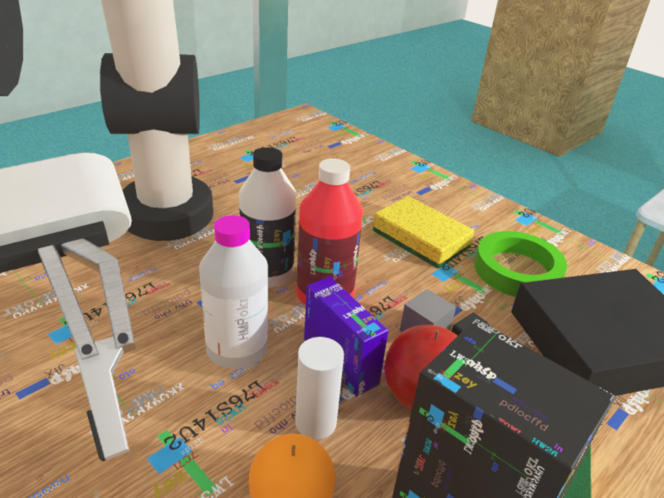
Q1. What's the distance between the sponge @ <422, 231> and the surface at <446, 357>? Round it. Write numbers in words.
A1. Fifteen inches

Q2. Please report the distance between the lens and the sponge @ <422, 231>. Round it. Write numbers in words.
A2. Twenty-nine inches

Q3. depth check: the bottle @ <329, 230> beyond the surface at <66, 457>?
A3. Yes

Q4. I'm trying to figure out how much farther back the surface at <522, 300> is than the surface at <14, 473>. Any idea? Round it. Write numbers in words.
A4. Seven inches

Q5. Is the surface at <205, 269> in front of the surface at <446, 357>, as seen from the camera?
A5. No

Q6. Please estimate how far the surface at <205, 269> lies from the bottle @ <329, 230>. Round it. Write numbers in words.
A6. Five inches

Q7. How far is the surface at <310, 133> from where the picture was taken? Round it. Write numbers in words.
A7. Thirty-nine inches

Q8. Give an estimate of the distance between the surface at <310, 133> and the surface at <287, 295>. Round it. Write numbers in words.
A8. Seventeen inches

